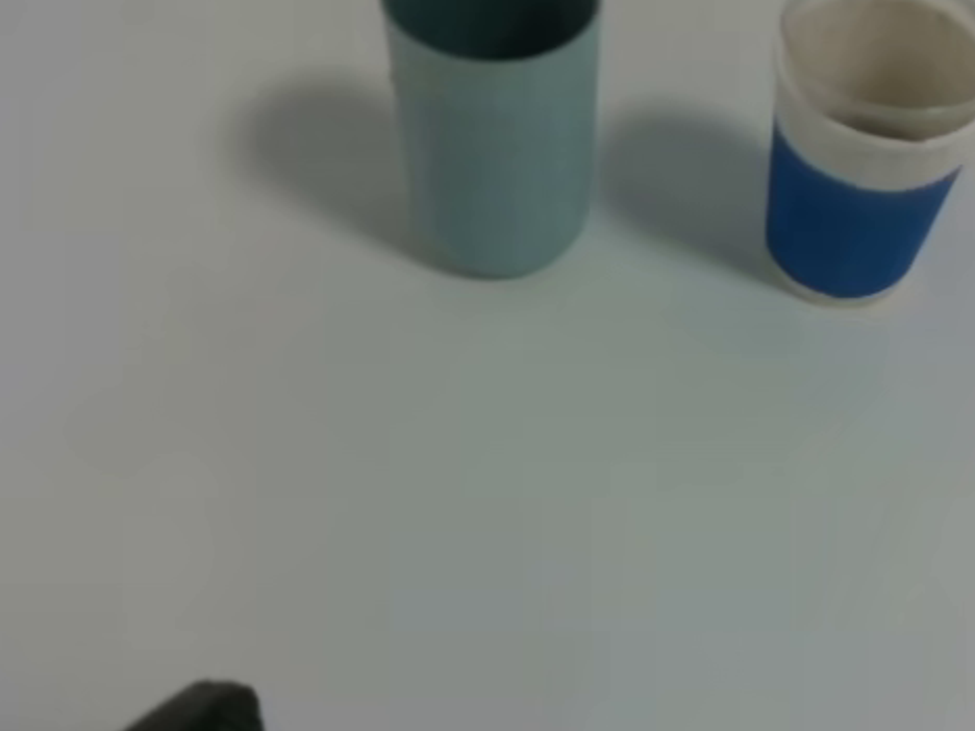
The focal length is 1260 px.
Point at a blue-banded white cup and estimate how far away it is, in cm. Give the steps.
Pixel: (890, 59)
Endpoints: (776, 133), (965, 143)
Span in pixels = √((965 - 776)² + (143 - 133)²) = 189 px
True span ≈ 5.5 cm
Depth = focal length × true span / span in pixels = 1260 × 5.5 / 189 = 36.7 cm
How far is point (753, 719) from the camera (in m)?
0.33
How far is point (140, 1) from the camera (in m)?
0.49
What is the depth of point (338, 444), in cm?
37.6
